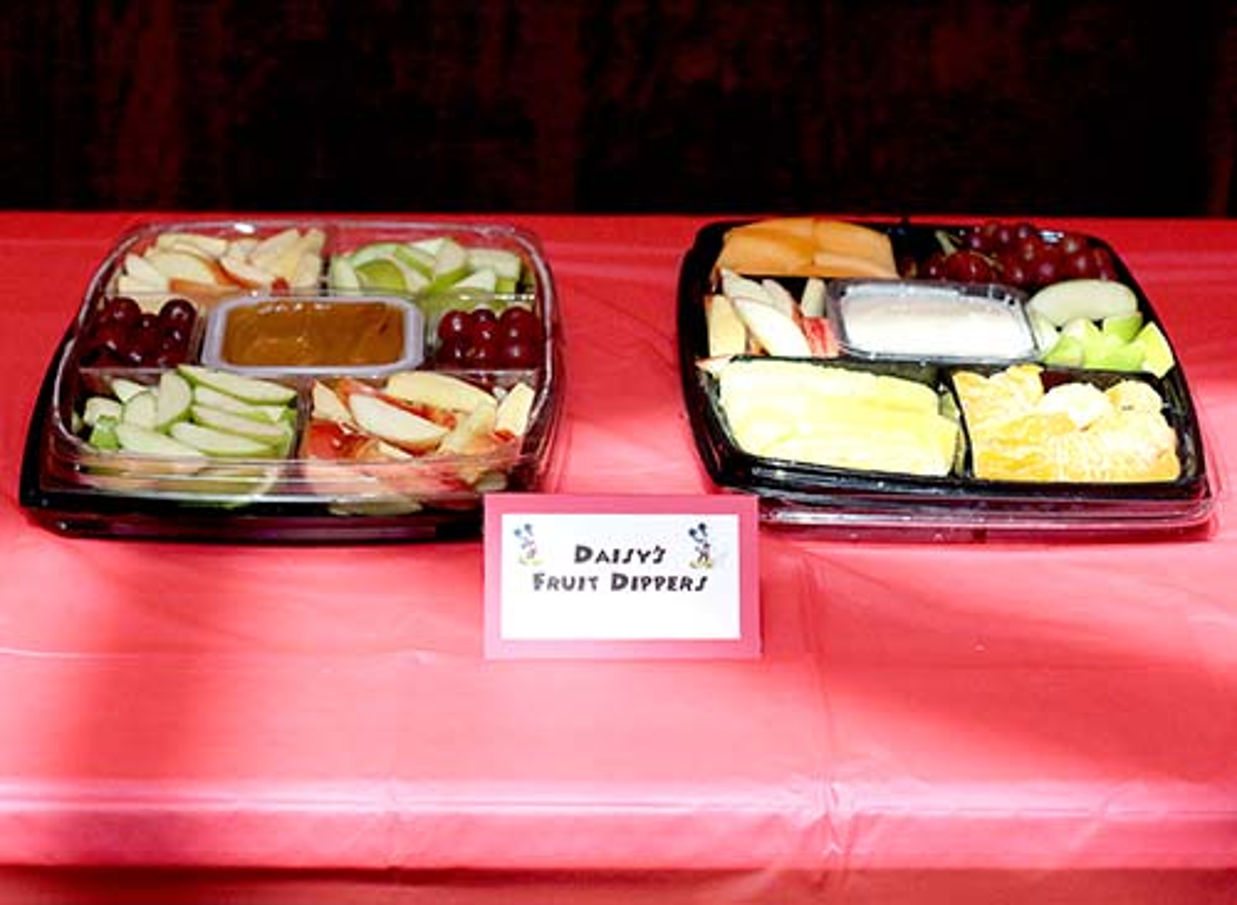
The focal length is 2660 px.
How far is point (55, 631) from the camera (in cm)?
138.9
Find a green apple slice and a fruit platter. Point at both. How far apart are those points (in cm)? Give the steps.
Green apple slice: pixel (238, 386), depth ≈ 151.1 cm
Fruit platter: pixel (298, 382), depth ≈ 153.2 cm
Offset across the image ≈ 3.1 cm
Depth offset = 153.2 - 151.1 = 2.1 cm
Straight-line distance = √(offset across the image² + depth offset²) = √(3.1² + 2.1²) = 3.7 cm
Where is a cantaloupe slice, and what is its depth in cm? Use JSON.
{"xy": [807, 248], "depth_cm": 174.4}
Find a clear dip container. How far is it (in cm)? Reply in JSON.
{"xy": [931, 322], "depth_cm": 164.5}
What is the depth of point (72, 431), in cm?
148.3
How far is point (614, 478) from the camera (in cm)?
153.3
